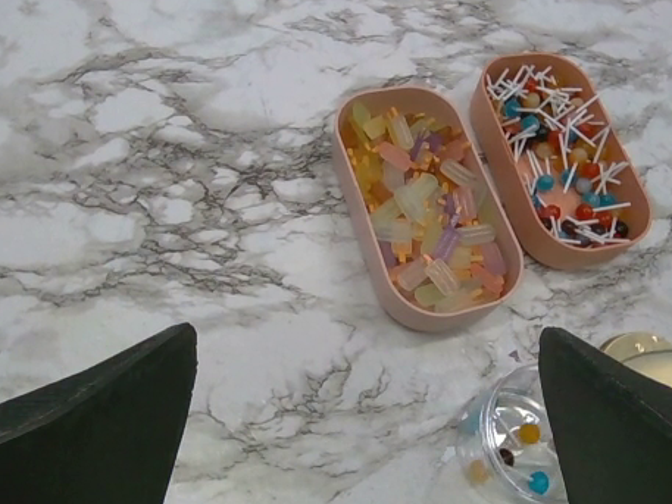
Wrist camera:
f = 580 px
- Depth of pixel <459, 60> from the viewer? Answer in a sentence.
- The camera sees pixel <459, 60> at a depth of 530 mm.
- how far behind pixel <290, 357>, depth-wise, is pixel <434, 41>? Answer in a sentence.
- The depth gap between pixel <290, 357> and the farther pixel <434, 41> is 145 mm.
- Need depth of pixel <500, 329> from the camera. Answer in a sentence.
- The camera sees pixel <500, 329> at a depth of 415 mm.
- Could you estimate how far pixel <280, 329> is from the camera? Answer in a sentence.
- The depth of pixel <280, 329> is 401 mm.
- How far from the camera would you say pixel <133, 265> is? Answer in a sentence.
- Relative to the camera, pixel <133, 265> sits at a depth of 412 mm.
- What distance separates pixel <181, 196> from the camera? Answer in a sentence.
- Pixel <181, 196> has a depth from the camera of 439 mm.
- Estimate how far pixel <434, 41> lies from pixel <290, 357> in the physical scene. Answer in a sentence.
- Measured point to point, pixel <290, 357> and pixel <434, 41> are 329 mm apart.
